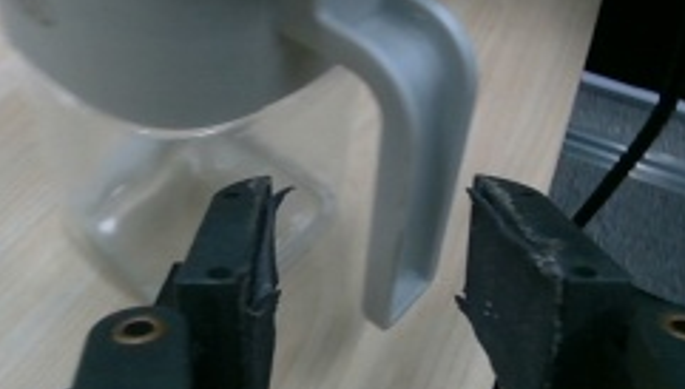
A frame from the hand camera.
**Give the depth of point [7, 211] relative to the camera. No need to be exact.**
7 in

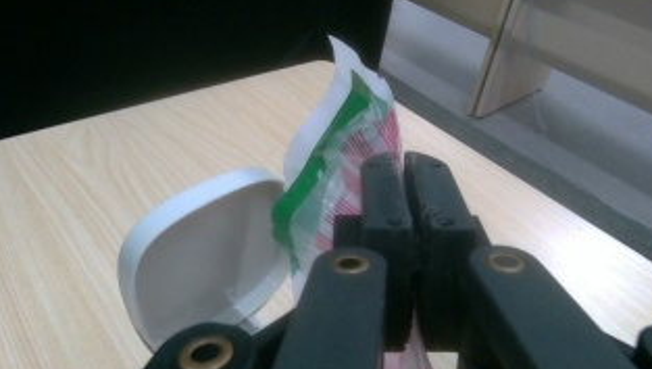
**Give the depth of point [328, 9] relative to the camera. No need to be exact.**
51 in

